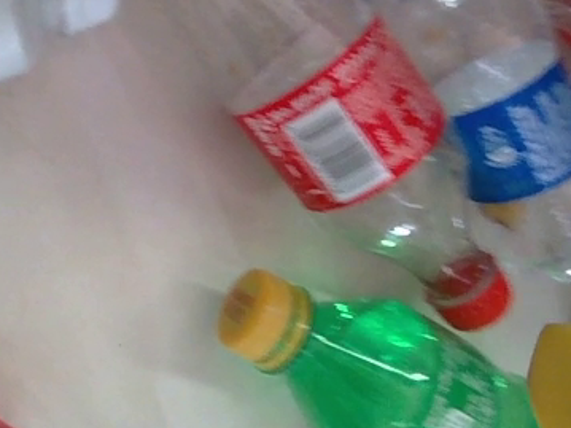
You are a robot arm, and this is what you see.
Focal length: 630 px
If crop_x is updated from the blue-labelled bottle near [516, 136]'s center x to the green bottle near [404, 390]'s center x, does the crop move toward the left or right?
[A] right
[B] left
B
A point further along the ray from the green bottle near [404, 390] past the blue-labelled bottle near [516, 136] lies on which side of the blue-labelled bottle near [516, 136], right or left?
[A] left
[B] right
B
If your eyes travel up the frame, which of the green bottle near [404, 390] or the blue-labelled bottle near [516, 136] is the final one they meet?
[A] the blue-labelled bottle
[B] the green bottle
A
If the screen darkens row by row starting at the bottom, which of the blue-labelled bottle near [516, 136] or the green bottle near [404, 390] goes dark first?
[A] the green bottle
[B] the blue-labelled bottle
A
